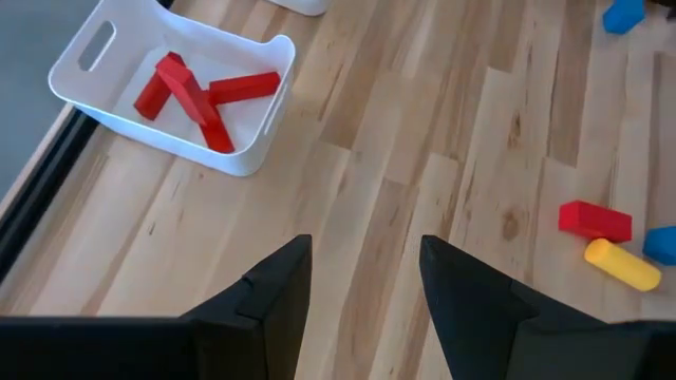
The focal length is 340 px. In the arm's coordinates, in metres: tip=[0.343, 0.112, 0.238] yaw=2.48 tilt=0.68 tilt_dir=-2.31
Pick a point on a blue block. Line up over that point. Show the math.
Blue block: pixel (660, 236)
Going straight down, the gripper lands at: (335, 290)
Error right in the picture ≈ 0.354 m
Error up in the picture ≈ 0.055 m
Picture right, in the arm's axes = (cos(yaw), sin(yaw)) = (cos(2.48), sin(2.48)) = (-0.789, 0.614)
Picture up, in the arm's axes = (-sin(yaw), cos(yaw)) = (-0.614, -0.789)
Move = error right × picture right + error up × picture up = 0.354 × (-0.789, 0.614) + 0.055 × (-0.614, -0.789) = (-0.313, 0.174) m
Goal = tip + move = (0.343, 0.112) + (-0.313, 0.174) = (0.030, 0.286) m
Length of the move = √((-0.313)² + 0.174²) = 0.358 m
Lined up to begin with (within 0.02 m)? 0.358 ≥ 0.02, so no
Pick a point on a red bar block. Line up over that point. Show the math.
Red bar block: pixel (595, 222)
Going straight down, the gripper lands at: (335, 290)
Error right in the picture ≈ 0.275 m
Error up in the picture ≈ 0.068 m
Picture right, in the arm's axes = (cos(yaw), sin(yaw)) = (cos(2.48), sin(2.48)) = (-0.789, 0.614)
Picture up, in the arm's axes = (-sin(yaw), cos(yaw)) = (-0.614, -0.789)
Move = error right × picture right + error up × picture up = 0.275 × (-0.789, 0.614) + 0.068 × (-0.614, -0.789) = (-0.259, 0.115) m
Goal = tip + move = (0.343, 0.112) + (-0.259, 0.115) = (0.084, 0.227) m
Length of the move = √((-0.259)² + 0.115²) = 0.283 m
Lined up to begin with (within 0.02 m)? 0.283 ≥ 0.02, so no
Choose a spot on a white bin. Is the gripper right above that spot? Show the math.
White bin: pixel (222, 56)
Going straight down, the gripper lands at: (335, 290)
Error right in the picture ≈ -0.134 m
Error up in the picture ≈ 0.260 m
Picture right, in the arm's axes = (cos(yaw), sin(yaw)) = (cos(2.48), sin(2.48)) = (-0.789, 0.614)
Picture up, in the arm's axes = (-sin(yaw), cos(yaw)) = (-0.614, -0.789)
Move = error right × picture right + error up × picture up = -0.134 × (-0.789, 0.614) + 0.260 × (-0.614, -0.789) = (-0.054, -0.287) m
Goal = tip + move = (0.343, 0.112) + (-0.054, -0.287) = (0.289, -0.175) m
Length of the move = √((-0.054)² + (-0.287)²) = 0.292 m
Lined up (within 0.02 m)? 0.292 ≥ 0.02, so no
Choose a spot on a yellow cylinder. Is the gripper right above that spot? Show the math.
Yellow cylinder: pixel (623, 265)
Going straight down, the gripper lands at: (335, 290)
Error right in the picture ≈ 0.299 m
Error up in the picture ≈ 0.024 m
Picture right, in the arm's axes = (cos(yaw), sin(yaw)) = (cos(2.48), sin(2.48)) = (-0.789, 0.614)
Picture up, in the arm's axes = (-sin(yaw), cos(yaw)) = (-0.614, -0.789)
Move = error right × picture right + error up × picture up = 0.299 × (-0.789, 0.614) + 0.024 × (-0.614, -0.789) = (-0.251, 0.165) m
Goal = tip + move = (0.343, 0.112) + (-0.251, 0.165) = (0.092, 0.277) m
Length of the move = √((-0.251)² + 0.165²) = 0.300 m
Lined up (within 0.02 m)? 0.300 ≥ 0.02, so no
